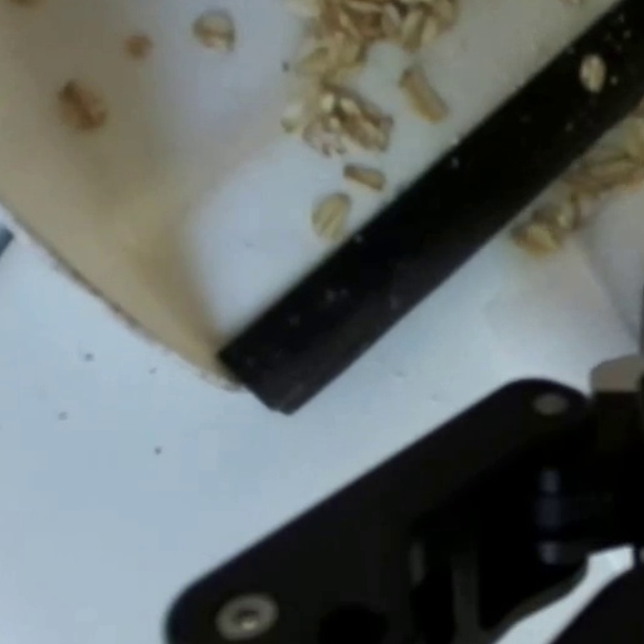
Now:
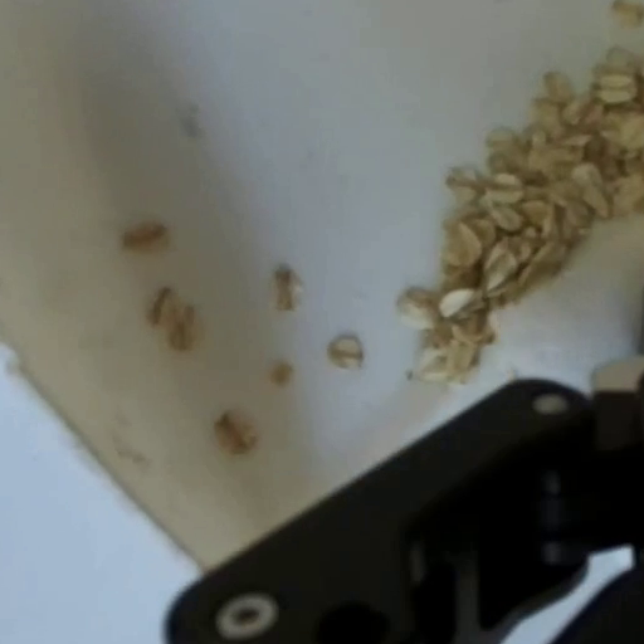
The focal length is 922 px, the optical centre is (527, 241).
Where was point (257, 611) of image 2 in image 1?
on the gripper
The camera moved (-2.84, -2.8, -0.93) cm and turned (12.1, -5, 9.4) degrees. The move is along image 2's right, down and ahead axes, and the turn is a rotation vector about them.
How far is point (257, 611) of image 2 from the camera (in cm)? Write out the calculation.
Same point in image 1: it moves with the camera, so can't triangulate
Depth by eye ≈ 8.5 cm
